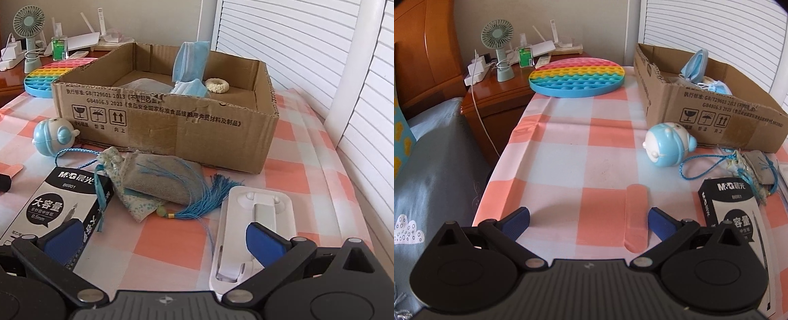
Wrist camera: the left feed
* **camera range to the white plastic holder near column 235, row 229 (meters):** 0.203
* **camera range to the blue tassel near column 214, row 198 (meters):** 0.242
* **depth gap the surface at column 271, row 155 vs the black pen box near column 62, row 203 (meters):** 0.131
* **distance camera to the cardboard box near column 174, row 130 (meters):** 0.261
* **depth at the round blue toy near column 52, row 136 (meters):** 0.241
* **proximity winner the surface at column 130, row 1 vs the cream scrunchie near column 217, row 86:** cream scrunchie near column 217, row 86
